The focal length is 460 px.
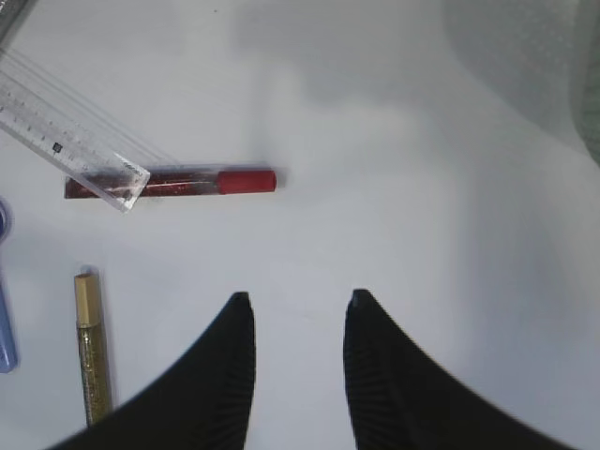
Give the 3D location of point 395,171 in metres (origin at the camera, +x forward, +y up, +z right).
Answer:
(0.258, 0.021, 0.052)

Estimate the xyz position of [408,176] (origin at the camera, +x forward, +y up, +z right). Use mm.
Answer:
(258, 17, 60)

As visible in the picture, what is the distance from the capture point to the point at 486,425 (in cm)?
6.4

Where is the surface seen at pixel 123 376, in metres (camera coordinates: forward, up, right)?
(0.309, -0.112, -0.119)

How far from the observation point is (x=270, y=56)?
0.845 ft

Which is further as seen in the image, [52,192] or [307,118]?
[52,192]

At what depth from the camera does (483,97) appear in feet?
0.803

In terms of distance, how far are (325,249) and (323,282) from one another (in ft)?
0.067

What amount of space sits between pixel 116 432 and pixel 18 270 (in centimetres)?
29.3

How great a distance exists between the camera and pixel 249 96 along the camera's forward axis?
0.864 feet

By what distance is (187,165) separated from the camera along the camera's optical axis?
276 millimetres

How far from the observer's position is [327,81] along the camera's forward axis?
255mm

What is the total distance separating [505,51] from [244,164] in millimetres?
153

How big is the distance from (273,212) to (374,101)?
0.282 ft

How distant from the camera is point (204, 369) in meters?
0.081

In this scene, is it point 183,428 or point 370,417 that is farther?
point 370,417

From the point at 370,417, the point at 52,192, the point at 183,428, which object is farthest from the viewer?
the point at 52,192

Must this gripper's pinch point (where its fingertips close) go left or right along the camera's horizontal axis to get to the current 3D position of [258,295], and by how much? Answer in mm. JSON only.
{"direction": "left", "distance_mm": 26}

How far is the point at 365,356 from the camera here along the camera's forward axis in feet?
0.309

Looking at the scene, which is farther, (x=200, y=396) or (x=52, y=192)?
(x=52, y=192)

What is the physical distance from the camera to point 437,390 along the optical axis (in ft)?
0.243

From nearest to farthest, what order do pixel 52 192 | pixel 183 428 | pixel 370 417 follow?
pixel 183 428 → pixel 370 417 → pixel 52 192

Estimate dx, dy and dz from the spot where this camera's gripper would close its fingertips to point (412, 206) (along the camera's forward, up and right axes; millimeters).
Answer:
(139, 26, 64)

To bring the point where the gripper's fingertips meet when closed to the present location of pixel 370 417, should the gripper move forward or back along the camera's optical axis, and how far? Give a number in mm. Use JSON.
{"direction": "back", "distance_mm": 30}

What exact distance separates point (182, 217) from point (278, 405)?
0.134 metres

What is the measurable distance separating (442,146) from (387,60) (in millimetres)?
56

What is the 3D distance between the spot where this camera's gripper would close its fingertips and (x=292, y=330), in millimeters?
171
